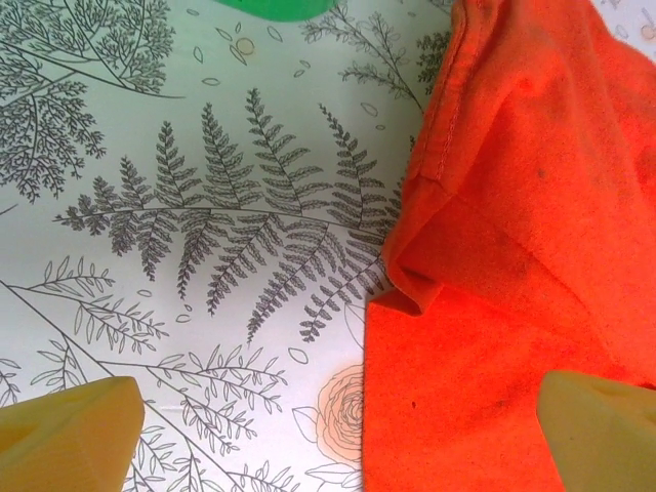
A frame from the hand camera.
estimated depth of the surface at 262,75:
16.7 centimeters.
depth reading for the surface at 269,474:
15.2 centimeters.
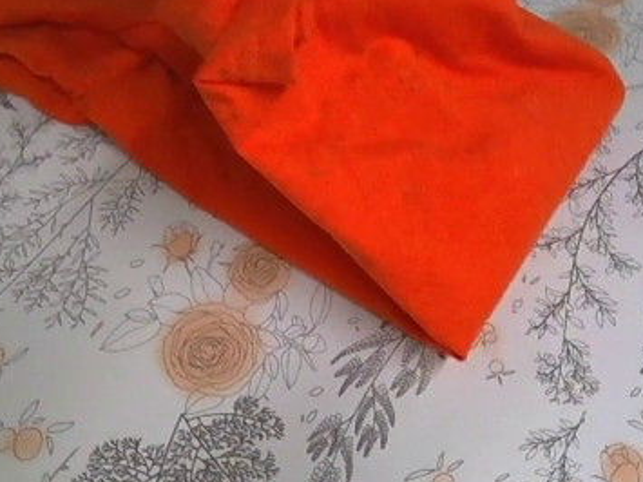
estimated depth of the surface at 4,78:
36.2 centimeters.
depth reading for the surface at 319,281:
29.8 centimeters.
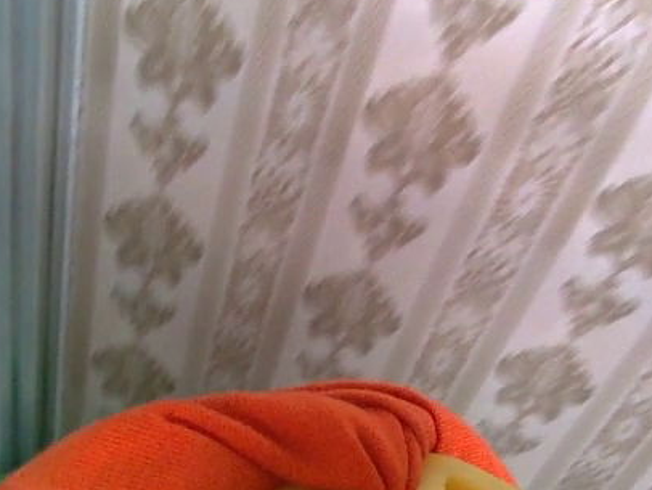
estimated depth of the surface at 339,267:
41.0 centimeters.
depth reading for the surface at 4,246:
41.5 centimeters.
